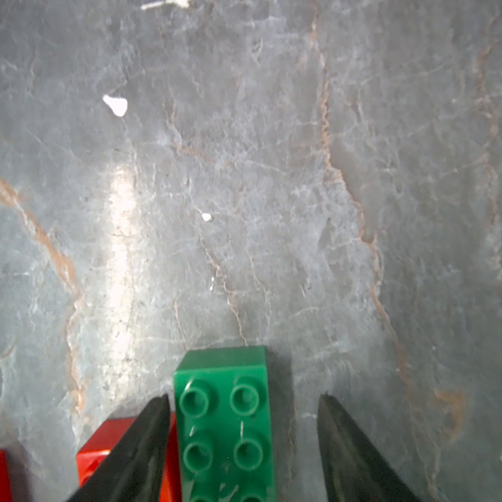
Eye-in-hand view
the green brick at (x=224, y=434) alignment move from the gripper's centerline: Left by 7 millimetres, down by 0 millimetres.
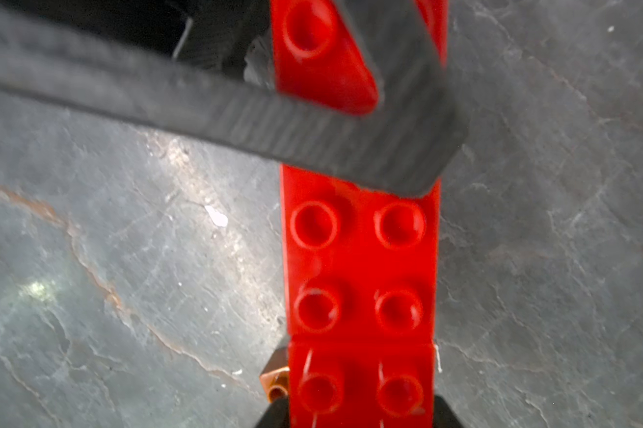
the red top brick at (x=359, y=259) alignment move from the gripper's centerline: Left by 1 millimetre, up by 52 millimetres.
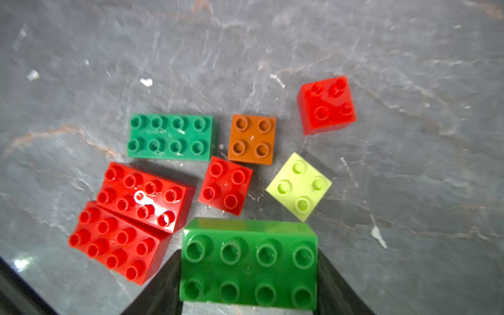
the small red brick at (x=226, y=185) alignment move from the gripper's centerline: Left by 16 millimetres, up by 17 millimetres.
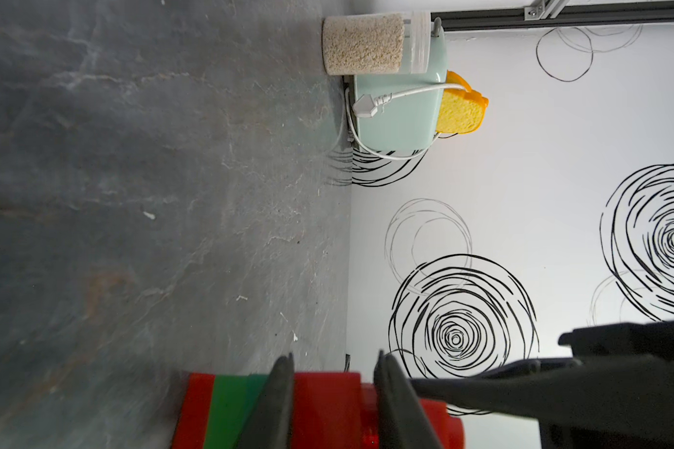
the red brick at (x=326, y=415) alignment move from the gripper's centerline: Left by 2 millimetres, down by 4 millimetres.
